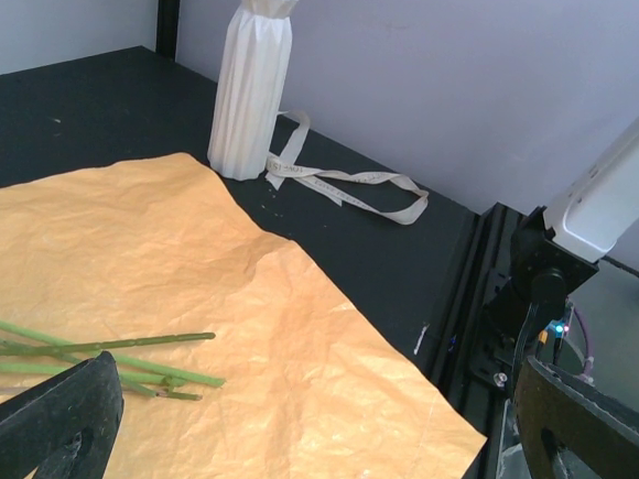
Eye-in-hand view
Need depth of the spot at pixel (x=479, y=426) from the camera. Approximately 41.8 cm.
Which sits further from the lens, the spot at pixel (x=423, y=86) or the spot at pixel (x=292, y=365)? Looks like the spot at pixel (x=423, y=86).
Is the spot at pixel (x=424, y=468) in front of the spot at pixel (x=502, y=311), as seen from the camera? Yes
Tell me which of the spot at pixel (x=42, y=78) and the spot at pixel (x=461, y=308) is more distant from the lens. The spot at pixel (x=42, y=78), by depth.
